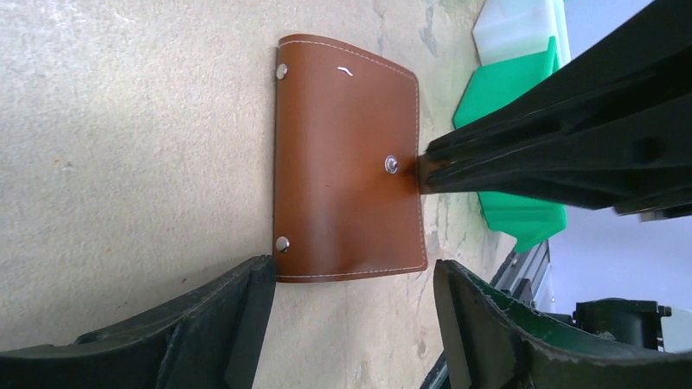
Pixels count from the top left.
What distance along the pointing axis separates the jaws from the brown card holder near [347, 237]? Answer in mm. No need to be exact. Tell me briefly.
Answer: Still 15 millimetres.
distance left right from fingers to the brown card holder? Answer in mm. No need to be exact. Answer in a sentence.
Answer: It comes to 3 millimetres to the left.
